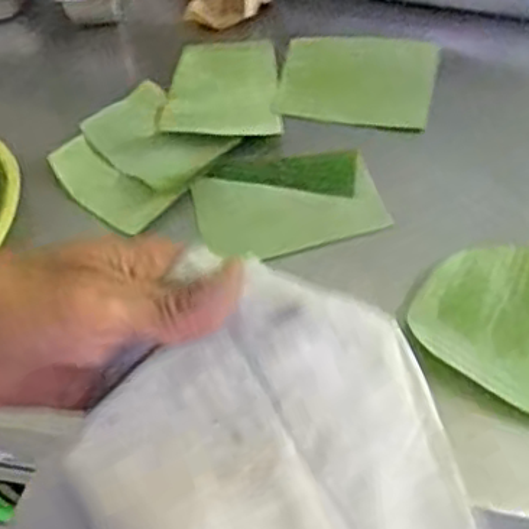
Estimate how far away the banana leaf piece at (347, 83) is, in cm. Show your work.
Opposite edges: (281, 71), (433, 87)
True span ≈ 17.3 cm
Span in pixels = √((433 − 281)² + (87 − 71)²) = 153 px
Focal length ≈ 830 px
Distance from the camera = focal length × true span ÷ span in pixels = 830 × 17.3 ÷ 153 = 93.8 cm
